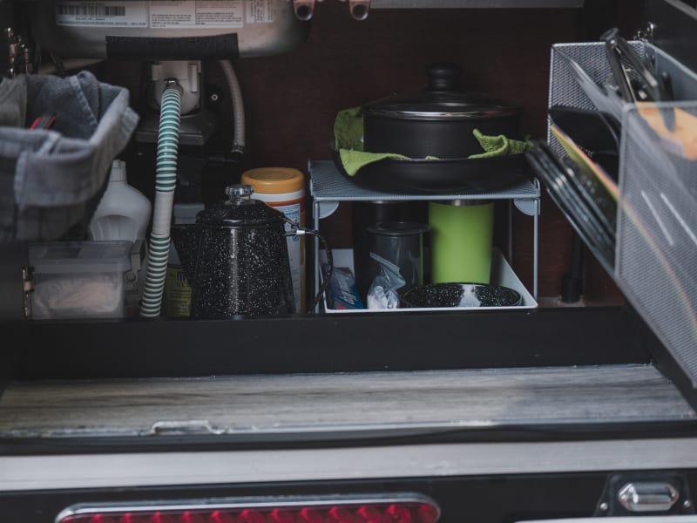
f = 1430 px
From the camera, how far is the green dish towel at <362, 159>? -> It's roughly 2.16 meters from the lens.
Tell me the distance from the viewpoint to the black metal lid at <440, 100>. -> 2.19 meters.
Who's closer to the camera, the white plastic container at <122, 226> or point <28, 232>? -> Point <28, 232>.
